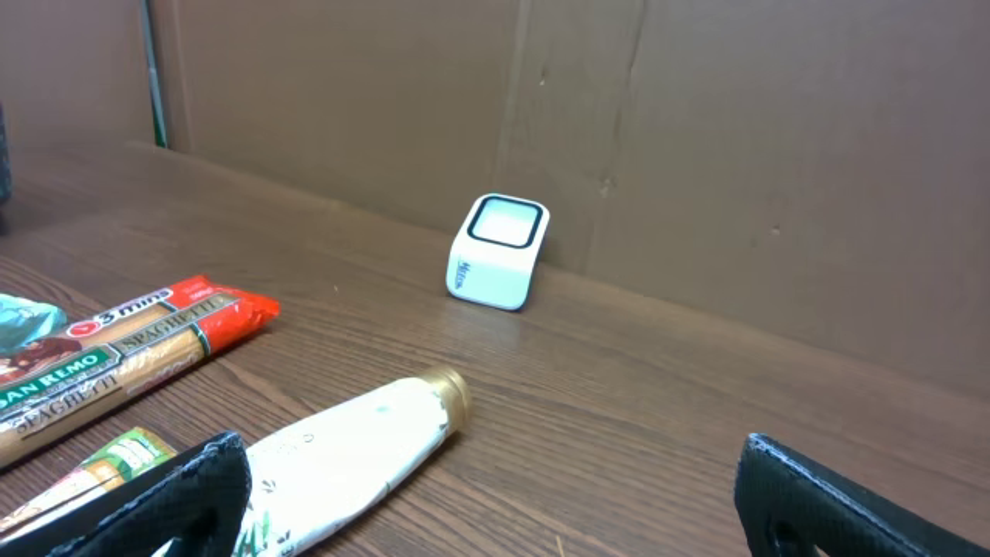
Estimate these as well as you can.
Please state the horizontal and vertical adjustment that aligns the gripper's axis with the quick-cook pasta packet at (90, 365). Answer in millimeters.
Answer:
262 mm to the left / 117 mm down
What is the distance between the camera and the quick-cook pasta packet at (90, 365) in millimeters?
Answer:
Approx. 324 mm
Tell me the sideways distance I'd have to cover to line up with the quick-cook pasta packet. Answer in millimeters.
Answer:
262 mm to the left
